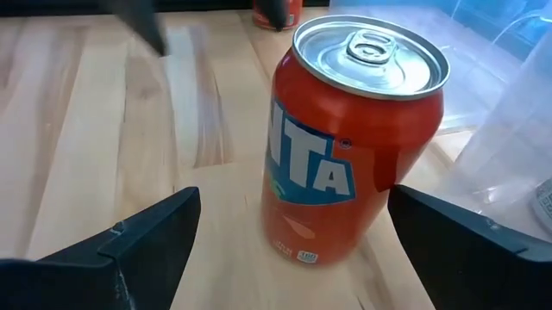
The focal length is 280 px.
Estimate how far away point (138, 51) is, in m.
0.310
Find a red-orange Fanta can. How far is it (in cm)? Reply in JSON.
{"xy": [360, 74], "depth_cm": 9.2}
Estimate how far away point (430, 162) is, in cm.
23.2
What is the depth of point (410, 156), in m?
0.100
